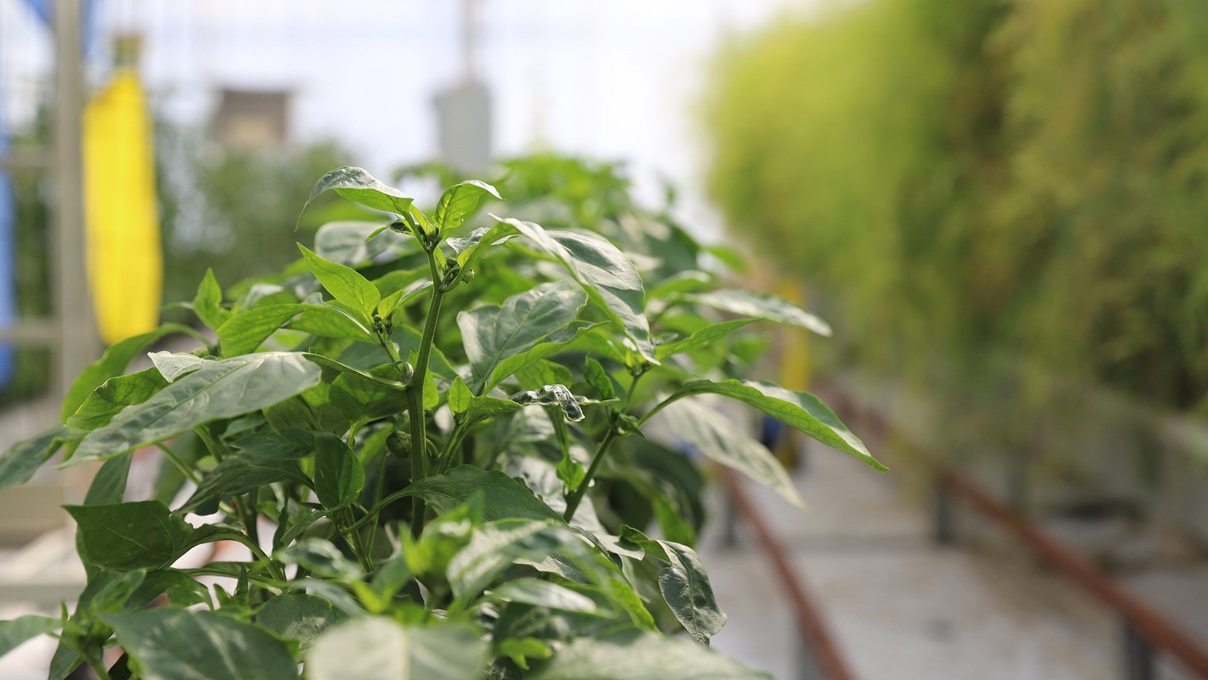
The estimated width of the plant stem seen at column 419, row 397 is 0.8 cm.
The 3D distance between the plant stem seen at column 419, row 397 and the green leaf seen at column 203, row 401 comes to 13.6 cm.
The estimated depth of the plant stem seen at column 419, row 397 from the camera is 73.4 cm.
